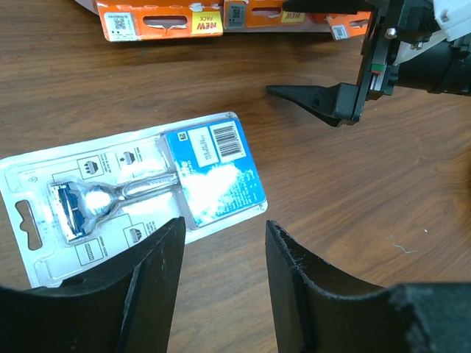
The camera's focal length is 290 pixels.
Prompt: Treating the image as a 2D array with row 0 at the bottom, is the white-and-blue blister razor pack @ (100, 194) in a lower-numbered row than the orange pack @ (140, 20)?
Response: yes

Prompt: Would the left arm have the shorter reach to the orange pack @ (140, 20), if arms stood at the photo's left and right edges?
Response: yes

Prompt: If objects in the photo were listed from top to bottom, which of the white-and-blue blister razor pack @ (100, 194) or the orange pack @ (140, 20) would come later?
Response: the white-and-blue blister razor pack

